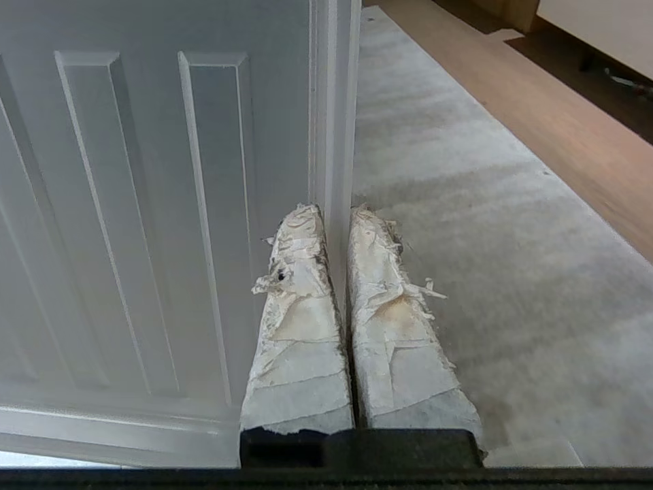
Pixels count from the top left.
viewer distance to pixel (483, 149) = 1.23m
viewer distance to pixel (411, 109) = 1.38m
viewer distance to the grey rug near (505, 286) = 0.91m
viewer distance to pixel (541, 143) = 1.25m
viewer distance to pixel (420, 103) = 1.41m
viewer distance to pixel (507, 216) = 1.05m
